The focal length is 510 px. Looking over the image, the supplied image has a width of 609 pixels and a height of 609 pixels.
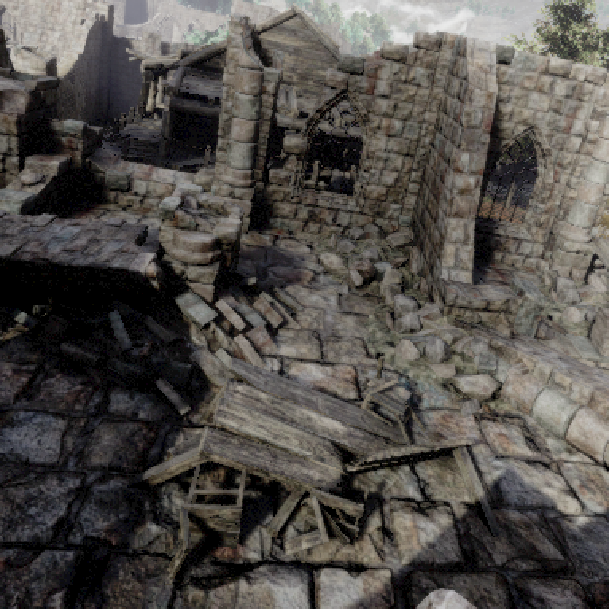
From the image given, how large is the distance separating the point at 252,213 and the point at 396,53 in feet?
19.1

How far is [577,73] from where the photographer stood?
12422 millimetres

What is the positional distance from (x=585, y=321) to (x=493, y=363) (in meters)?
4.52

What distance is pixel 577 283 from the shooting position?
43.9 feet

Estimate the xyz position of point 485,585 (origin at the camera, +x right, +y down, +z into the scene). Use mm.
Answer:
(2086, 3140, 6079)

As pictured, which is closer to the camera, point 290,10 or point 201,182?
point 201,182

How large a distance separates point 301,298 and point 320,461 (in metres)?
5.03

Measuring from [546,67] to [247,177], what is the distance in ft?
28.1

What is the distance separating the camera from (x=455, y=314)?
10.4 m

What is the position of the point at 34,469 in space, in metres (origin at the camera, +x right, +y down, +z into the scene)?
(-3.12, 1.87, 6.65)

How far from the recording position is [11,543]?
586 centimetres

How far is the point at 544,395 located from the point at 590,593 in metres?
3.12

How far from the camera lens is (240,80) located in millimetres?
12292

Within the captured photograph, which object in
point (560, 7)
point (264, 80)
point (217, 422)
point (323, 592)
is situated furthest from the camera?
point (560, 7)

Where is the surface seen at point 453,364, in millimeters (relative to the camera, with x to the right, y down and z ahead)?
(2753, 1062, 9282)

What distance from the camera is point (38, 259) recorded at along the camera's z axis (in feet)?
28.8

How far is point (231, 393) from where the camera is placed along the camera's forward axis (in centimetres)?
677

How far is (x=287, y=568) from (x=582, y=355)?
26.3 feet

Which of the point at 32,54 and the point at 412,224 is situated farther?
the point at 32,54

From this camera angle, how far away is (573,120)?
13.0m

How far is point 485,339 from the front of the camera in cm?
970

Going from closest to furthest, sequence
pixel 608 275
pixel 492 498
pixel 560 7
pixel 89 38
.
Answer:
pixel 492 498 < pixel 608 275 < pixel 560 7 < pixel 89 38

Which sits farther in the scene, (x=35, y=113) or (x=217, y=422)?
(x=35, y=113)
